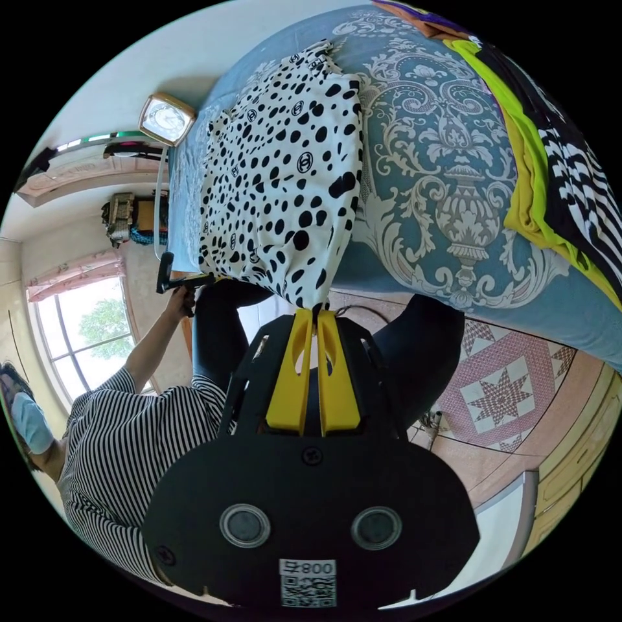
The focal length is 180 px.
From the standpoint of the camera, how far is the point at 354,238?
289 millimetres

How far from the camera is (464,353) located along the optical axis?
0.788m

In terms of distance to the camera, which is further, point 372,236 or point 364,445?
point 372,236

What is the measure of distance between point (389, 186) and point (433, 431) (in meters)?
1.407

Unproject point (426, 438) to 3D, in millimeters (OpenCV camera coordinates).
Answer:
(839, 909, 995)

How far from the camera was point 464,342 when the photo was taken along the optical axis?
0.785 meters

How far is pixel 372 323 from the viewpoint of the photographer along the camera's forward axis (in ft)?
3.638

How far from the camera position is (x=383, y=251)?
266 mm

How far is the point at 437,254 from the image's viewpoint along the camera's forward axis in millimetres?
216

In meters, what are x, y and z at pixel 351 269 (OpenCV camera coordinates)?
(0.071, -0.086, 0.323)

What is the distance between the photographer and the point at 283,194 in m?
0.367

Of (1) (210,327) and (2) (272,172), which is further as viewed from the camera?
(1) (210,327)

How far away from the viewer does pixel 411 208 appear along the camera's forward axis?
0.224 m

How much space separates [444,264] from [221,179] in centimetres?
78.5

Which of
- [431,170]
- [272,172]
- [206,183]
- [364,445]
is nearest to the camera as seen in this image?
[364,445]

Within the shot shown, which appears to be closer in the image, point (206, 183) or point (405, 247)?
point (405, 247)

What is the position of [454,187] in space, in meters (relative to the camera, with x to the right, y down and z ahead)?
(0.206, -0.186, 0.174)

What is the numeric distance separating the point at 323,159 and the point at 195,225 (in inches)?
32.43

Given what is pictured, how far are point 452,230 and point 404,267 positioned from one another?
0.094 metres

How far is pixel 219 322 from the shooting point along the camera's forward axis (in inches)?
27.28

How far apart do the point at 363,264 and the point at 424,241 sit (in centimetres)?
10.8

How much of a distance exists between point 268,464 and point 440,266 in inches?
11.34

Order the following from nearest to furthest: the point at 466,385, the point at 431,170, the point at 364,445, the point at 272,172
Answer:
1. the point at 364,445
2. the point at 431,170
3. the point at 272,172
4. the point at 466,385
